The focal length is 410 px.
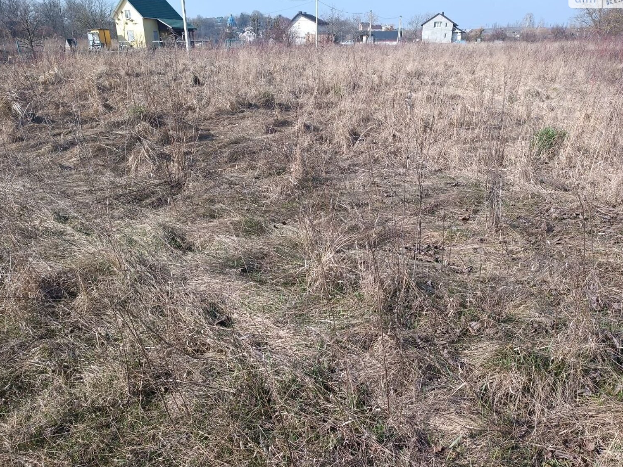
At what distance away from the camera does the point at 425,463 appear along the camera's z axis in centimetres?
163

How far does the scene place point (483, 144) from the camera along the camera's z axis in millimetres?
5089

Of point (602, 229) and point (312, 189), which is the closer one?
point (602, 229)

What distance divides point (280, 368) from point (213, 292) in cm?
77

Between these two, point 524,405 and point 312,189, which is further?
point 312,189

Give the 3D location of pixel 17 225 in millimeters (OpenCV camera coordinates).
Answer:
(-2353, -66, 3322)

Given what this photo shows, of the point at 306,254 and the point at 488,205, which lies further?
the point at 488,205

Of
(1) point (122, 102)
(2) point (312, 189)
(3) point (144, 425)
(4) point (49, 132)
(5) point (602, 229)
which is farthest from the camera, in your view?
(1) point (122, 102)

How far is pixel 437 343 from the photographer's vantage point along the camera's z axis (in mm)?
2172

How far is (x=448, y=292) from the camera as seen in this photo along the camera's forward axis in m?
2.50

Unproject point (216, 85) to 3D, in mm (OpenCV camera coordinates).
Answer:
(-1839, -2878, 8032)

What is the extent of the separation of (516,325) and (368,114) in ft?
16.0

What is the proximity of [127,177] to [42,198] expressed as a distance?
844 mm

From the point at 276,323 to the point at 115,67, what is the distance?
8.39 metres

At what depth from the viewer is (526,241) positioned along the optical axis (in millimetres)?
3155

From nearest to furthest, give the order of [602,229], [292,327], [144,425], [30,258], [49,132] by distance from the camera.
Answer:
[144,425]
[292,327]
[30,258]
[602,229]
[49,132]

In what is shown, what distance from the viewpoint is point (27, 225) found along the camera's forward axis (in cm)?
335

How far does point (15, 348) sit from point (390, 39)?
2198 inches

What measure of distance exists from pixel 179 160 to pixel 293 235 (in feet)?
6.04

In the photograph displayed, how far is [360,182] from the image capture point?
170 inches

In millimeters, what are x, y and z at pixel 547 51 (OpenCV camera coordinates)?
(6789, -5225, 11824)

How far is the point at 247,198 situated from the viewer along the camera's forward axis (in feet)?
13.0

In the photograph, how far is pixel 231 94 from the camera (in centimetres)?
751
